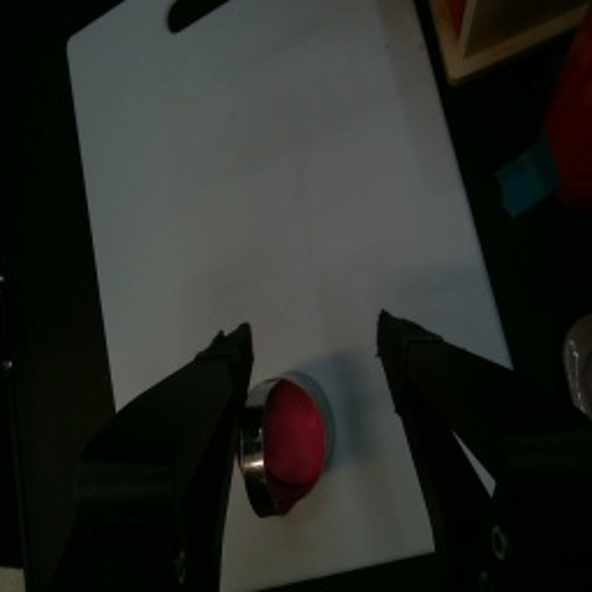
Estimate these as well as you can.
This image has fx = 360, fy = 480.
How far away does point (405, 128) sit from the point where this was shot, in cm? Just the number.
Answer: 21.5
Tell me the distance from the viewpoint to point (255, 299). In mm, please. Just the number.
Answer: 236
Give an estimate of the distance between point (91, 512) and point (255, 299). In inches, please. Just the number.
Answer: 6.7
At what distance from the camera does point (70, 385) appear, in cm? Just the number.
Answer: 27.8
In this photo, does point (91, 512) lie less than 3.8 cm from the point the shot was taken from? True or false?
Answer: False.
